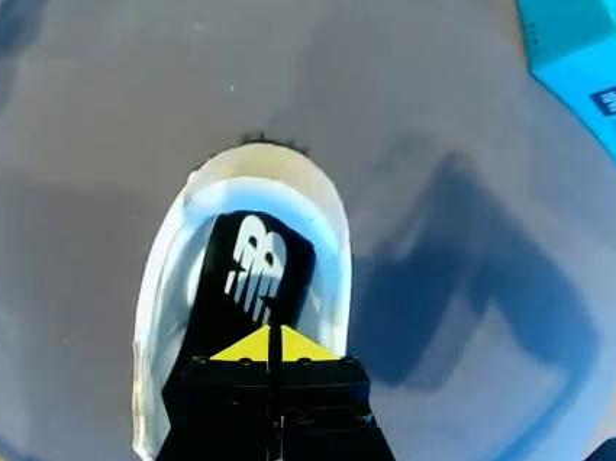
From the camera, how far is the point at 463,54?
[a] 222mm
[b] 59mm
[c] 115mm

a

When you look at this photo, can you tell me which of the two, the point at 497,6 or the point at 160,203, is positioned farther away from the camera that took it?
[a] the point at 160,203
[b] the point at 497,6

b

Q: distance between the point at 380,113 and the point at 160,203?
[a] 320mm
[b] 167mm

b

